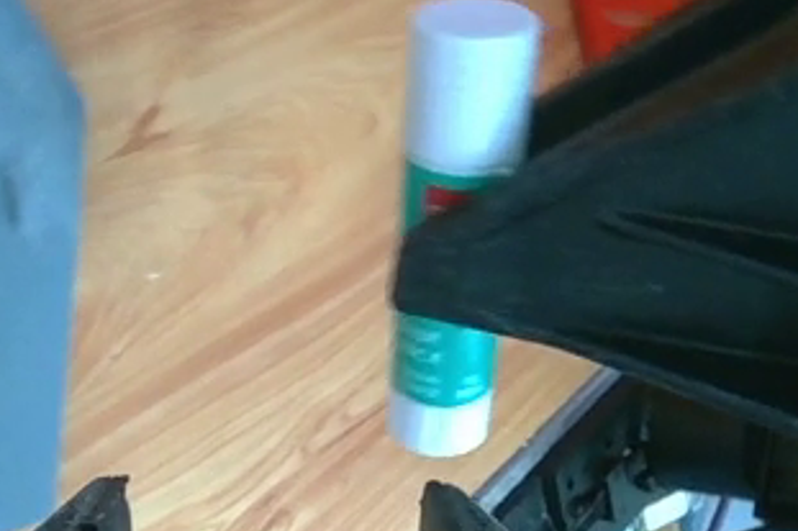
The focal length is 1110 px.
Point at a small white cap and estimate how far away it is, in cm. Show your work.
Location: (475, 32)
Edge pixels: (408, 79), (533, 91)
Size in the image = √((533 − 408)² + (91 − 79)²) = 126 px
Real size ≈ 1.9 cm
Distance from the camera = focal length × real size / size in the image = 1110 × 1.9 / 126 = 16.7 cm
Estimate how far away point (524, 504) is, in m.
0.52
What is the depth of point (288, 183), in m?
0.39
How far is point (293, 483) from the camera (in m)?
0.40
